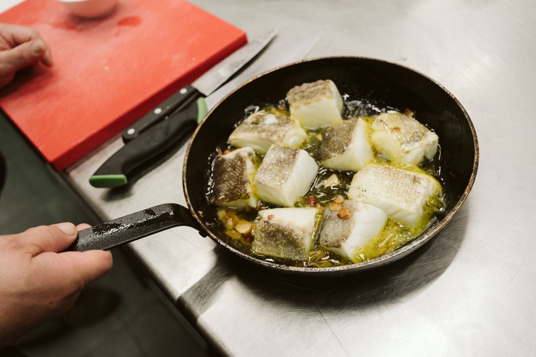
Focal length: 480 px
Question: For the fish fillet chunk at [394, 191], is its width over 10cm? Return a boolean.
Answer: false

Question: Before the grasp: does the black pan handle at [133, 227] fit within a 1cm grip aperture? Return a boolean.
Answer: false

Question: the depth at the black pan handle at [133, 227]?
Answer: 41.3cm

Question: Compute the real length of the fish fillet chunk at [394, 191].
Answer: 7.0cm

